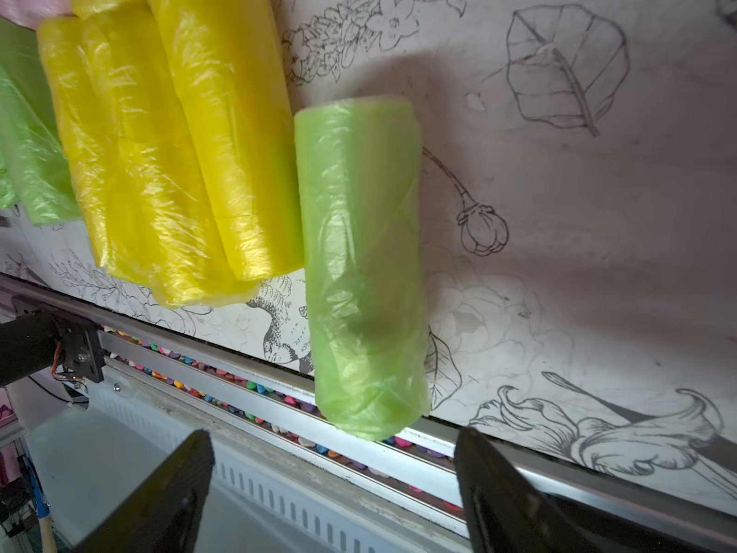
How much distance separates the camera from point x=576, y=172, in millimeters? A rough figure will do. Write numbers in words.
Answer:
One hundred twenty-six millimetres
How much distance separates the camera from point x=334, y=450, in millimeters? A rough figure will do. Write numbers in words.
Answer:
Two hundred fourteen millimetres
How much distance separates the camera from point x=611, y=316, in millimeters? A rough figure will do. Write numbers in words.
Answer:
One hundred thirty-five millimetres
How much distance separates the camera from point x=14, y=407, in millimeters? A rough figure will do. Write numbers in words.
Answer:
Five hundred twenty-two millimetres
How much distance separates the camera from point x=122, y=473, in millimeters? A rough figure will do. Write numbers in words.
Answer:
Three hundred eighty millimetres
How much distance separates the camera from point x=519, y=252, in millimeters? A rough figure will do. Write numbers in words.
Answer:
One hundred forty-one millimetres
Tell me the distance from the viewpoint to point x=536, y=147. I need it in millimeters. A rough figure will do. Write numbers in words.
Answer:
One hundred twenty-nine millimetres
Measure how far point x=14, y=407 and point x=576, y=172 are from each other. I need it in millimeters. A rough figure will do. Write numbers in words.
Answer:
Eight hundred ninety-seven millimetres
